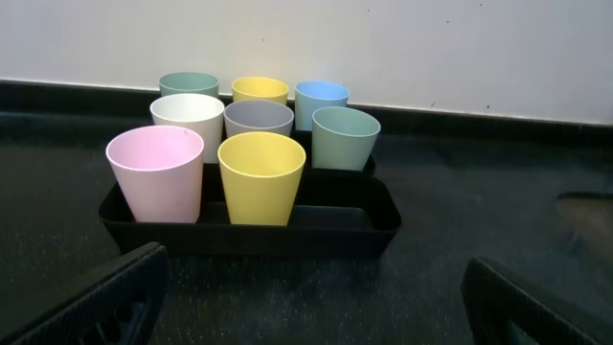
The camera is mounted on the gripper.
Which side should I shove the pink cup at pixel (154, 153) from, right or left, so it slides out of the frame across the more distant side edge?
Left
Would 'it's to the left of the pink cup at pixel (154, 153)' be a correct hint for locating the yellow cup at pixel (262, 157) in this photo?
No
